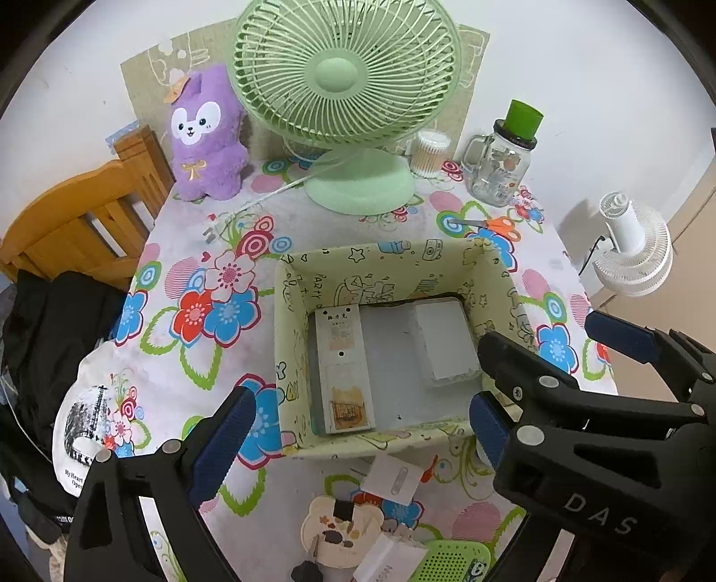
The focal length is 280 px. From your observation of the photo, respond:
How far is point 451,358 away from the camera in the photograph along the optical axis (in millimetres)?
242

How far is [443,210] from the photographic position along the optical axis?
0.388m

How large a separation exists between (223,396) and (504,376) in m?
0.259

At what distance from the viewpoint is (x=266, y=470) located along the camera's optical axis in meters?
0.220

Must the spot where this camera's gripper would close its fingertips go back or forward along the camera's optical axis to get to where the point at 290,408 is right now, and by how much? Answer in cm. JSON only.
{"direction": "forward", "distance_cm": 3.2}

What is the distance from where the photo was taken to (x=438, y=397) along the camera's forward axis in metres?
0.255

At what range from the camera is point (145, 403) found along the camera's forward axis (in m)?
0.232

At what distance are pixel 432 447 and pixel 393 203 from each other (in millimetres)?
321

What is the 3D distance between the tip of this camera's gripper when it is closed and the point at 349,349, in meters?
0.120

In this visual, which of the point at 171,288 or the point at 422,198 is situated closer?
the point at 171,288

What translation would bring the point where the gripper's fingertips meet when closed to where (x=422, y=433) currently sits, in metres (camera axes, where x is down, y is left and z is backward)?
(0.042, -0.039, -0.030)

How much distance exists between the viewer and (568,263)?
36.8 cm

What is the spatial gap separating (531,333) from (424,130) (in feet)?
1.227

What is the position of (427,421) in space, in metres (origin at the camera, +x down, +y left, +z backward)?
(0.104, -0.064, -0.244)

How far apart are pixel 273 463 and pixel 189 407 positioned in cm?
10.8

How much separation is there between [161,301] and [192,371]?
115 mm

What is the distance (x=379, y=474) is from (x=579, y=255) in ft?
3.526

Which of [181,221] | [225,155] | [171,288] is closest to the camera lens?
[171,288]

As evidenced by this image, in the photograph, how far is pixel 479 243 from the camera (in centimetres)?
23.0

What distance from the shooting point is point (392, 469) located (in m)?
0.208

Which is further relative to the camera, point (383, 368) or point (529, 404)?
point (383, 368)

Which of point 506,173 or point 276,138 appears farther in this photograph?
point 276,138

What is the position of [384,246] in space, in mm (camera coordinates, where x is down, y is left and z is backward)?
(-54, -19, -220)

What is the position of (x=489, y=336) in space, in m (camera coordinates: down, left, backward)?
(0.010, -0.055, -0.109)

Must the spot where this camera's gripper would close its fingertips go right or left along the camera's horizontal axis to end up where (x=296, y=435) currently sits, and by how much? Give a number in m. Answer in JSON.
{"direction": "left", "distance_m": 0.041}

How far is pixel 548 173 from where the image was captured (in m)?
0.490

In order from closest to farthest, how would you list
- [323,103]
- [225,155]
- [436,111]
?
[323,103], [436,111], [225,155]
